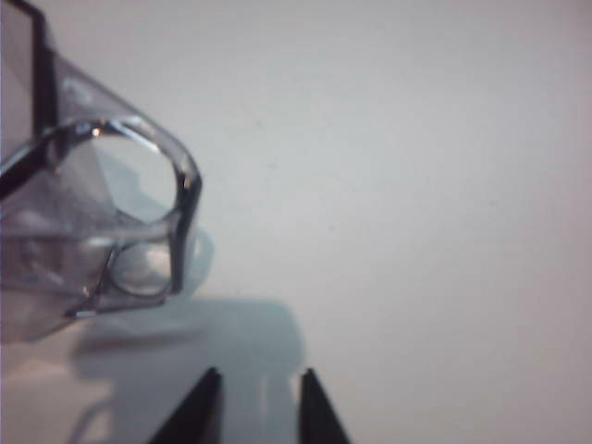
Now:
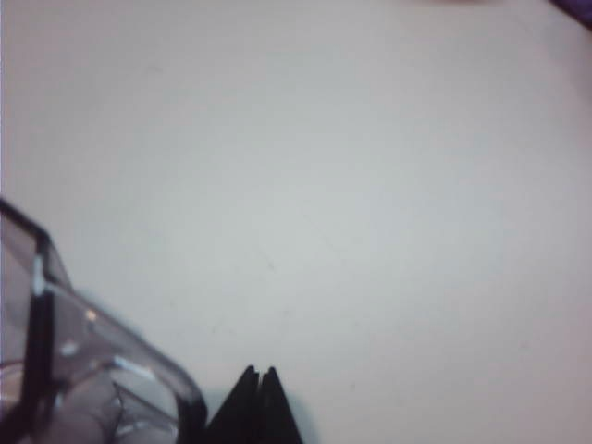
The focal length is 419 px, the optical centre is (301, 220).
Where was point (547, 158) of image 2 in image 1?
[540, 43]
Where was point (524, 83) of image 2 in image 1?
out of view
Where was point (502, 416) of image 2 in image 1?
[466, 271]
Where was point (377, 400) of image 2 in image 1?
[355, 252]
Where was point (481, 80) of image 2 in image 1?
out of view
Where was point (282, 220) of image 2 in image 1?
[271, 88]
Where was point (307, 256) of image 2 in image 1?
[295, 125]
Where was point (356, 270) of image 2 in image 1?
[342, 140]
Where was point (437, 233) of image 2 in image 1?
[423, 110]
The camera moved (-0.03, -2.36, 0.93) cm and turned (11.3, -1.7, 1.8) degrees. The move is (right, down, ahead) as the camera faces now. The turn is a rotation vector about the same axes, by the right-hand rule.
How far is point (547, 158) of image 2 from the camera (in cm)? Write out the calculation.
In image 1: (540, 43)
Lens distortion: small
With the camera's turn undone = (540, 43) rotated by (-11.3, 1.7, -1.8) degrees = (537, 125)
Disparity in y = 125 - 158 = -33 px
Pixels from centre = 125 - 220 = -95 px
Depth = (focal length * move down - pixels from centre * move ahead) / disparity = (419 * (-2.36) - (-95) * 0.93) / (-33) = (-988.84 - (-88.35)) / (-33) = -900.49 / (-33) = 27.3 cm
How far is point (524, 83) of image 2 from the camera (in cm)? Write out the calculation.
In image 1: out of view, so can't triangulate
Depth by eye ≈ 32.3 cm
